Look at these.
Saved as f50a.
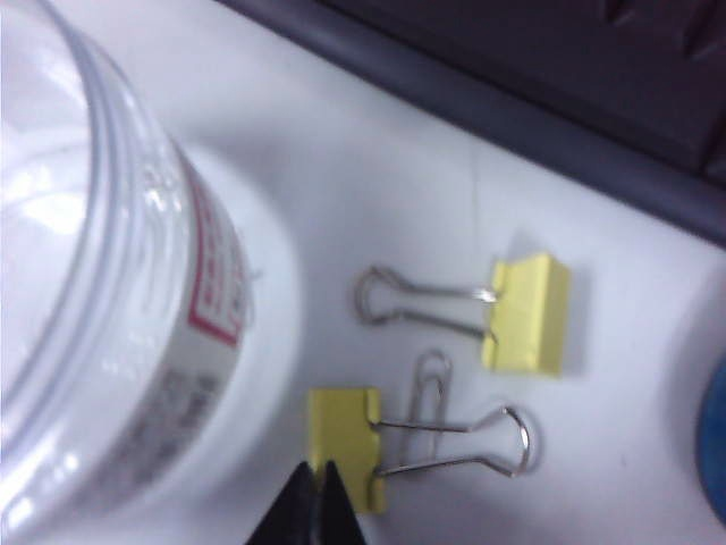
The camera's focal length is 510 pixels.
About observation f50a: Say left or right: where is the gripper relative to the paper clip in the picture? left
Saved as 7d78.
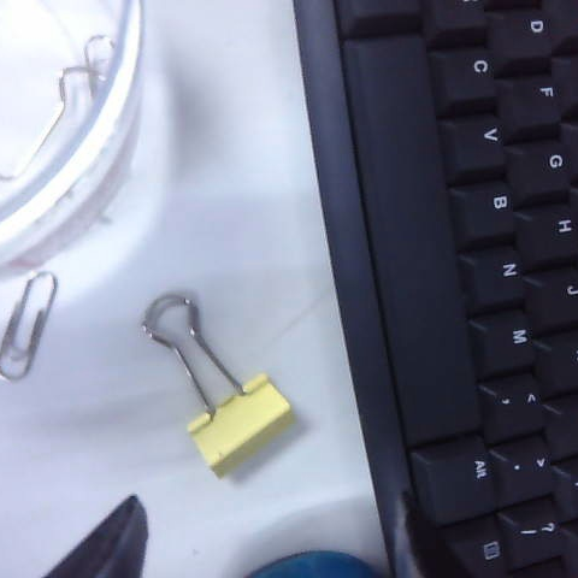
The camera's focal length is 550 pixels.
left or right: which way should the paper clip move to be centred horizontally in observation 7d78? right
